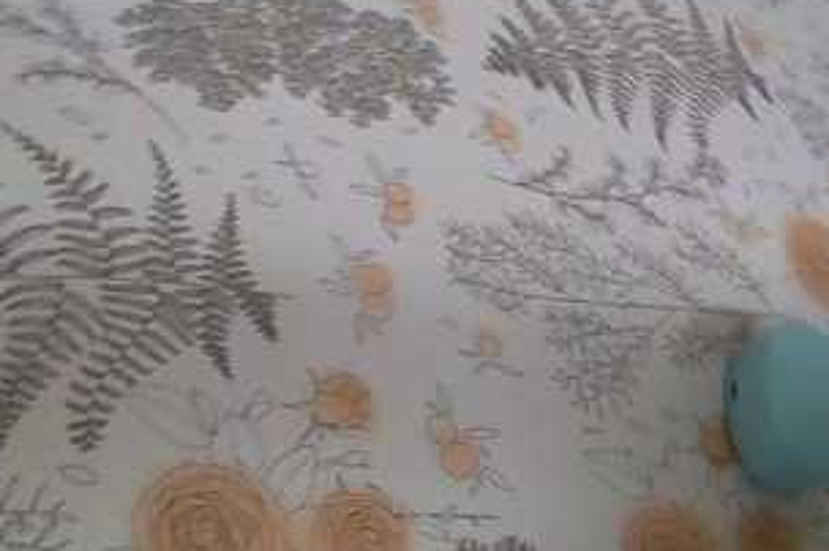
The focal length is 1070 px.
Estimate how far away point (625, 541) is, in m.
0.322
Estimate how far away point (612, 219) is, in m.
0.390
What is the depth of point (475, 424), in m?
0.319
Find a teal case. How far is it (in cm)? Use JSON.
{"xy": [794, 405], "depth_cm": 34.7}
